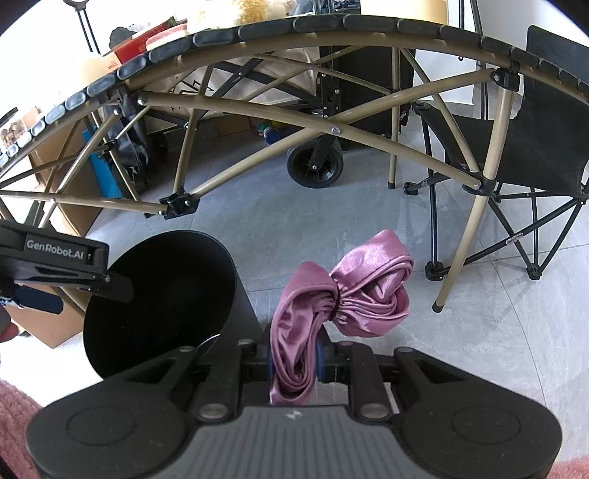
how about the spot at <400, 248>, is it farther than 0.1m from the camera
(yes/no) Answer: yes
For the spot at <147, 262> and the spot at <132, 390>, which is farther from the camera? Answer: the spot at <147, 262>
Quick one: depth of the spot at <434, 323>? Answer: approximately 0.498m
distance from camera to the spot at <116, 387>? Answer: approximately 0.057m
Can you tell how far the spot at <433, 224> is from the camera? Answer: approximately 0.563m
